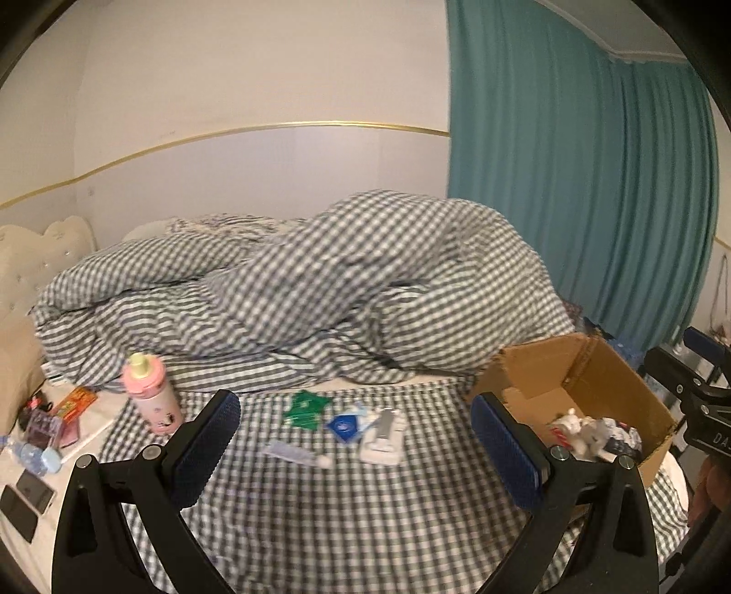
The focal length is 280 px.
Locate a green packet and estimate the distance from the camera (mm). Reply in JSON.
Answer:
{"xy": [306, 407], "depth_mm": 469}

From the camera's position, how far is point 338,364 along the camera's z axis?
0.534 m

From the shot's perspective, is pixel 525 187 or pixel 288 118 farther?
pixel 525 187

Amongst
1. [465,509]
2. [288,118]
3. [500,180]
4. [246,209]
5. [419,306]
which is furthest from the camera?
[500,180]

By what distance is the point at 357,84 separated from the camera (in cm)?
93.8

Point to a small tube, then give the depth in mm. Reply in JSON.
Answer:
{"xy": [297, 455], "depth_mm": 391}

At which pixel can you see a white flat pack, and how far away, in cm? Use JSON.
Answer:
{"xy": [384, 434], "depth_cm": 41.8}

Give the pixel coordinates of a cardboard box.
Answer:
(608, 366)

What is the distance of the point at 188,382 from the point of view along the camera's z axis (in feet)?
1.525

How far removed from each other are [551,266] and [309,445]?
77.20 inches

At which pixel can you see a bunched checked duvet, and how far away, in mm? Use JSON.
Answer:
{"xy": [320, 283], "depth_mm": 435}

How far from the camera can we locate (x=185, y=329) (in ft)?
1.438

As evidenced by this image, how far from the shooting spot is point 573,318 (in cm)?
160.6

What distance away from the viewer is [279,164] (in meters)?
1.088

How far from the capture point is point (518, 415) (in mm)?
284

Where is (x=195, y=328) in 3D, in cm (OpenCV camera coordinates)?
(-27.8, 2.8, 43.7)

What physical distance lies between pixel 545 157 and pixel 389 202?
58.53 inches

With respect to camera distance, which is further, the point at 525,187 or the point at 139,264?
the point at 525,187

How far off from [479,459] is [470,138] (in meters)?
1.405

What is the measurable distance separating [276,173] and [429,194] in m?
0.718

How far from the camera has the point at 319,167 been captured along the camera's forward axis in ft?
3.673

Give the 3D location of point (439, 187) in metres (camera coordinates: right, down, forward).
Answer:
(0.407, -0.603, 1.216)

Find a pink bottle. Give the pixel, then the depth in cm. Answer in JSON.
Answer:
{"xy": [153, 398], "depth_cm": 35.6}
